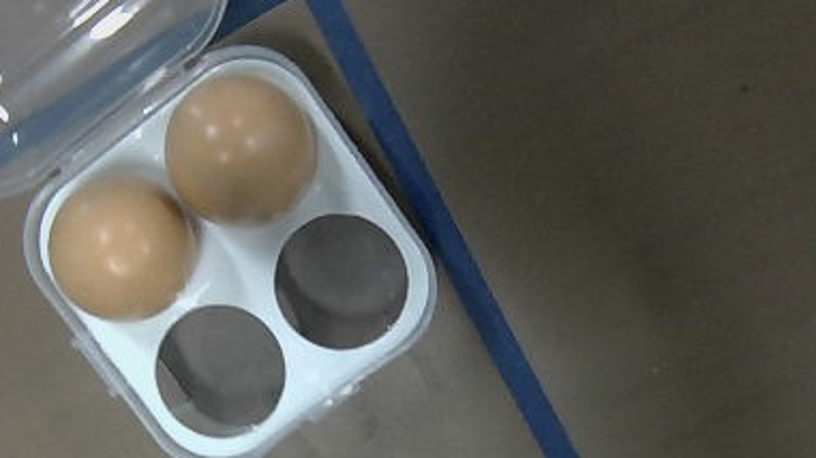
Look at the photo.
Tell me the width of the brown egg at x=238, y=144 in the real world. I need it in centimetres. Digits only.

4.1

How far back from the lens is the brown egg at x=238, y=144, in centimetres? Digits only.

26.6

